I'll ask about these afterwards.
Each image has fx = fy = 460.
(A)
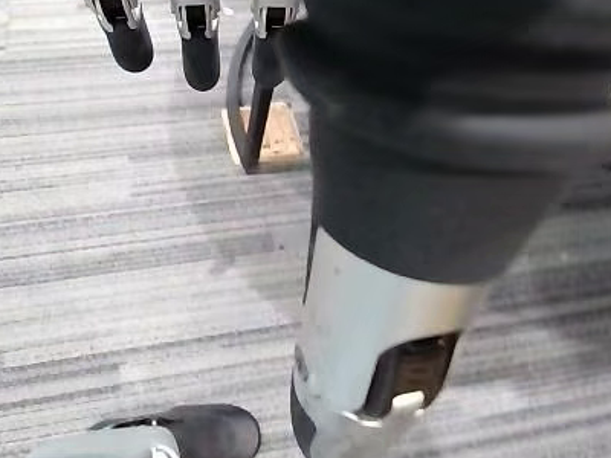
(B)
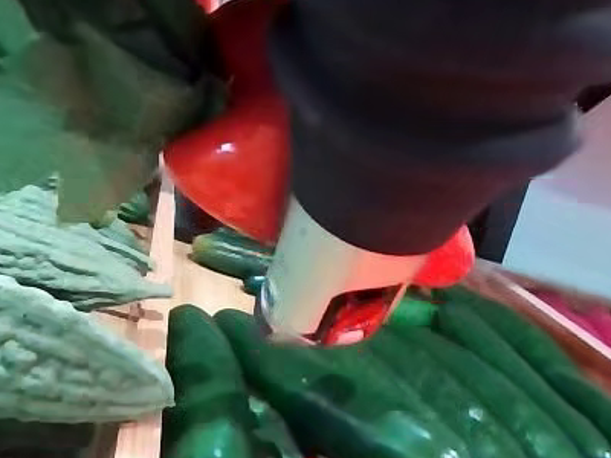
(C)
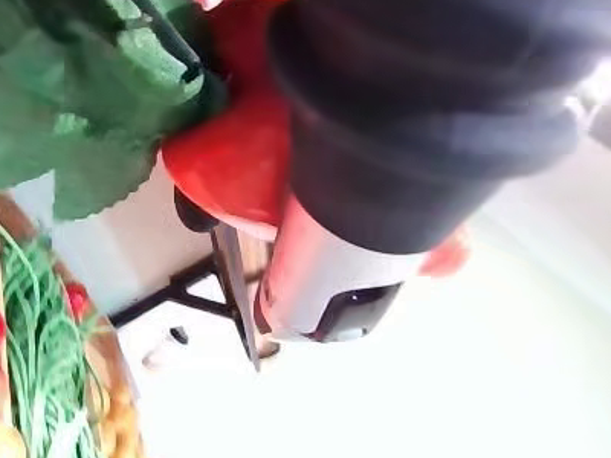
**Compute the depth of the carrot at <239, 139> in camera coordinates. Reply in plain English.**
I'd estimate 11.3 centimeters.

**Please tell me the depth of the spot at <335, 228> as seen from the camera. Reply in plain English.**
10.2 centimeters, roughly.

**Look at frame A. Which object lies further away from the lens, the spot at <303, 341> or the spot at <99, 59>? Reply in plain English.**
The spot at <99, 59> is deeper.

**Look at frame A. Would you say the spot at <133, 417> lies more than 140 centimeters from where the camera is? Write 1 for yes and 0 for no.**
0

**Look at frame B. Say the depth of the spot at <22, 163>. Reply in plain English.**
About 9.9 centimeters from the camera.

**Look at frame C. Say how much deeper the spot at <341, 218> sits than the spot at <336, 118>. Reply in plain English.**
by 2.1 centimeters

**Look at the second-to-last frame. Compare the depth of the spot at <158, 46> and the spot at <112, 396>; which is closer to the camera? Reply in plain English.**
The spot at <158, 46>.

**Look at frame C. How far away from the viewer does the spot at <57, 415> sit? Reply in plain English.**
56.1 centimeters, roughly.

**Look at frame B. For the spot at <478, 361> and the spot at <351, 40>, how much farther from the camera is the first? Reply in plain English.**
Around 31.8 centimeters, I think.

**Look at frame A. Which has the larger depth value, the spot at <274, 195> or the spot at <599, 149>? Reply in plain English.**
I'd go with the spot at <274, 195>.

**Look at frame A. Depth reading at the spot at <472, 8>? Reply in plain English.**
Around 5.7 centimeters.

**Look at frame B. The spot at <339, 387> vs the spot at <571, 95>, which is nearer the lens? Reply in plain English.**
The spot at <571, 95> sits closer.

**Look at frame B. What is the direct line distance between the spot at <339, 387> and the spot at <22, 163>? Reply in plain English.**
Best guess: 21.7 centimeters.

